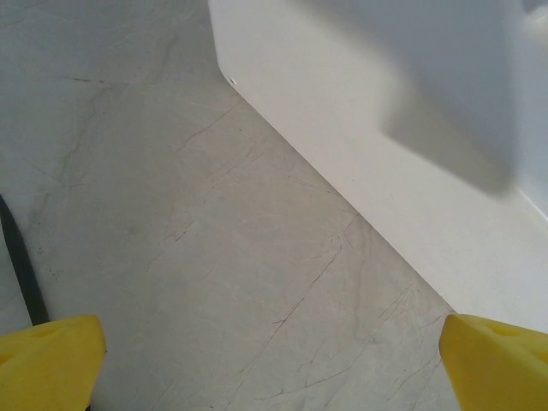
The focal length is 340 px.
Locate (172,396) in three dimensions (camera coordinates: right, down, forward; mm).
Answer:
(-52, 102, 178)

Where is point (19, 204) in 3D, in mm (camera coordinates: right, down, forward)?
(-136, -1, 181)

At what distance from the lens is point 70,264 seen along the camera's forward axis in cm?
18.1

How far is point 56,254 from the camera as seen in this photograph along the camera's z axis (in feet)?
0.59

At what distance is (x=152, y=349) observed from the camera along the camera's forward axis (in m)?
0.18

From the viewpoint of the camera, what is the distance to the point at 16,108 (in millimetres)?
193

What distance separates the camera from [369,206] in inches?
7.43

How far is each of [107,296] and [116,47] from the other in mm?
157

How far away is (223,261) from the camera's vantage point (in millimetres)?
202

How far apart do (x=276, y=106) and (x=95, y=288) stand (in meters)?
0.14

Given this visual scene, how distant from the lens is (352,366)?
20.6 centimetres

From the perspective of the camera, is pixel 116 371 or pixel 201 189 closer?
pixel 116 371

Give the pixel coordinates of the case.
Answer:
(402,110)

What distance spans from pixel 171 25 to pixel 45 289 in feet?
0.61

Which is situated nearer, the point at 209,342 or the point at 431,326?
the point at 209,342

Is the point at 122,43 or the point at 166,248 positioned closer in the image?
the point at 166,248

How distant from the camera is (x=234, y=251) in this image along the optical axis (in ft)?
0.67

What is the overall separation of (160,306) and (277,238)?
7.9 centimetres
